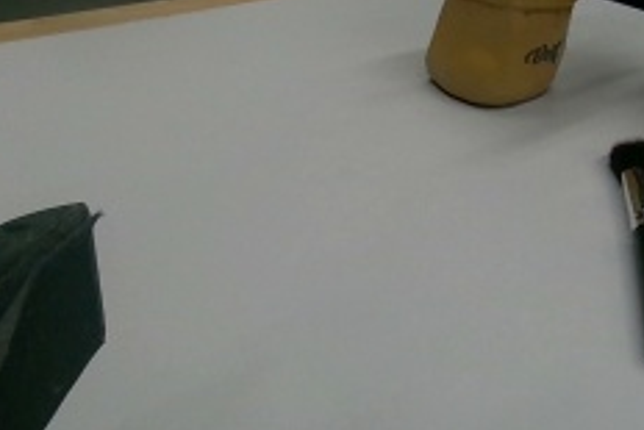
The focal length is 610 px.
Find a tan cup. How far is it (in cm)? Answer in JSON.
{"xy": [498, 43], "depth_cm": 33.7}
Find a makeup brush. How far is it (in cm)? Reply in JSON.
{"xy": [637, 153], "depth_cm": 29.6}
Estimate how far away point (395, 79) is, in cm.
38.9
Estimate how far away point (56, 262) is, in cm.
7.6
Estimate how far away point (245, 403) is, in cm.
18.0
